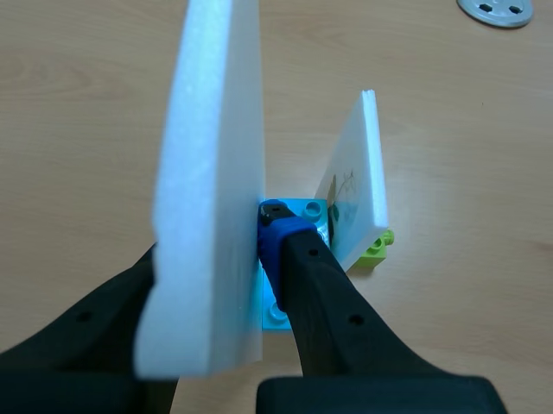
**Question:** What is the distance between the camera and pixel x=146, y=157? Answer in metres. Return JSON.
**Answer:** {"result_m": 0.24}

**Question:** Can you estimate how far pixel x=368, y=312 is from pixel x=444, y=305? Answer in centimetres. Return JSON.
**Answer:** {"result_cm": 17}

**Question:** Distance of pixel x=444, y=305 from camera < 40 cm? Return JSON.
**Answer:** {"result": true}

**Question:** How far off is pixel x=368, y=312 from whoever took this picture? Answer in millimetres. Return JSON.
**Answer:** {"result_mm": 69}

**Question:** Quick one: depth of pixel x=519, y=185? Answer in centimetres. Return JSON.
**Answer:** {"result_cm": 26}

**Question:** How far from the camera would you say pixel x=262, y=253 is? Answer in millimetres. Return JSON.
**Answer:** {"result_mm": 119}

